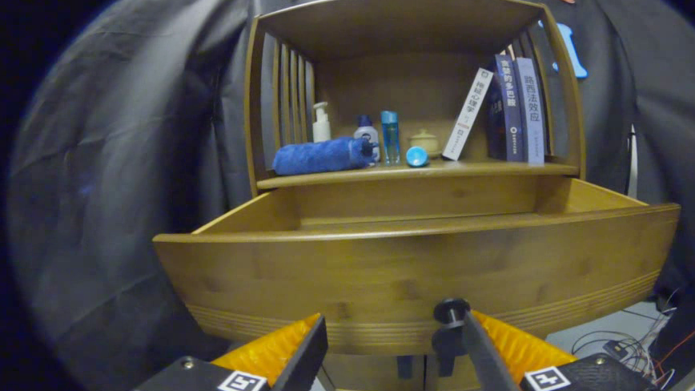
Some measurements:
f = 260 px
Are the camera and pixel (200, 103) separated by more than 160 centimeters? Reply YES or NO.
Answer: NO
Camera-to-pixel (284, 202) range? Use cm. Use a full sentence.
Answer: The camera is separated from pixel (284, 202) by 45 centimeters.
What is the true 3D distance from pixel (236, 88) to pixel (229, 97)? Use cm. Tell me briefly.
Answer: Straight-line distance, pixel (236, 88) to pixel (229, 97): 4 centimeters.
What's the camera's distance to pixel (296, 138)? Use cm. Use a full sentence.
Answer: Pixel (296, 138) lies at roughly 62 centimeters from the camera.
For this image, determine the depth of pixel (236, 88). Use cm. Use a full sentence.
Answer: The distance from the camera to pixel (236, 88) comes out to 79 centimeters.
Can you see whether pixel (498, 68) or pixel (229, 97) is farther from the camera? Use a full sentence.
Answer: Depth comparison of pixel (498, 68) and pixel (229, 97): the farther is pixel (229, 97).
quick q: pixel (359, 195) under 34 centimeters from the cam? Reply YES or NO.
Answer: NO
